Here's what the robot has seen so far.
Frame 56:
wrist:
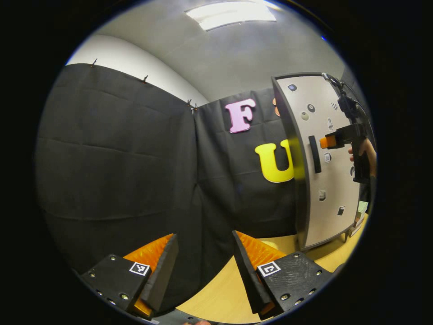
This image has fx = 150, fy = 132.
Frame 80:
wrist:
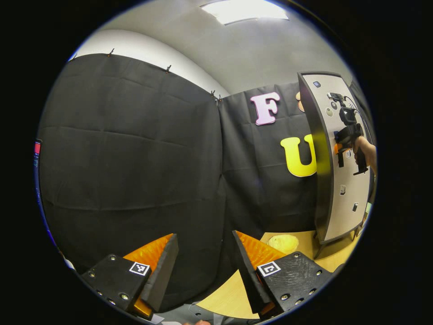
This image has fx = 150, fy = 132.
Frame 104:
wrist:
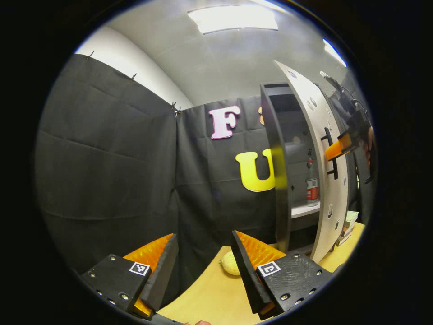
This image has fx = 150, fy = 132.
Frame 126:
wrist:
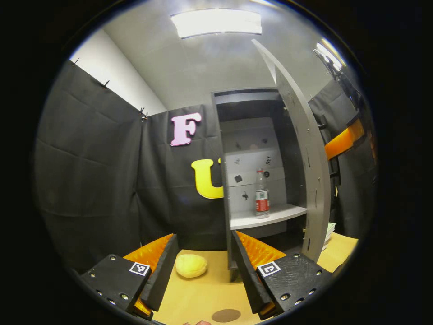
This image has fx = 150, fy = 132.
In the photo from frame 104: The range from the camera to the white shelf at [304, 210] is 48 cm.
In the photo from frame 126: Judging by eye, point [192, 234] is 89 cm from the camera.
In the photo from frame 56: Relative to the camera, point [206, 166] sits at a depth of 119 cm.
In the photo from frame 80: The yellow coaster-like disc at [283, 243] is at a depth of 56 cm.
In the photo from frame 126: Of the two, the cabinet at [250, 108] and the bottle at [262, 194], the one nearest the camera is the bottle.
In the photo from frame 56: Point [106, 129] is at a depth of 69 cm.
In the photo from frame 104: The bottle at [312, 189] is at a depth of 55 cm.
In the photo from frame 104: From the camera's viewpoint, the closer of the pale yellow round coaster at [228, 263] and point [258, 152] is the pale yellow round coaster at [228, 263].
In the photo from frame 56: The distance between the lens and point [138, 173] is 82 cm.
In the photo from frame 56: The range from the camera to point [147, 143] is 94 cm.
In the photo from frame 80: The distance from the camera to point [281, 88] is 98 cm.
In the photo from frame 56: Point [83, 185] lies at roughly 50 cm from the camera.
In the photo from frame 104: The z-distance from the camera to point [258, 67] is 203 cm.
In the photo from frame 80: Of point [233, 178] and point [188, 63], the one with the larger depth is point [188, 63].
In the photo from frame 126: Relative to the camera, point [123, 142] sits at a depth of 108 cm.
